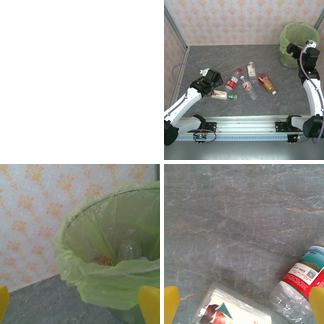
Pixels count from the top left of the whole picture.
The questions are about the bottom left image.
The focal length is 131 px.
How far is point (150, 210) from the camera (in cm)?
32.8
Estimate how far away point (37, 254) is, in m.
0.545
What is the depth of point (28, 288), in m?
0.623
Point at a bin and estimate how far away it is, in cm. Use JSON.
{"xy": [115, 274], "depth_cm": 16.6}
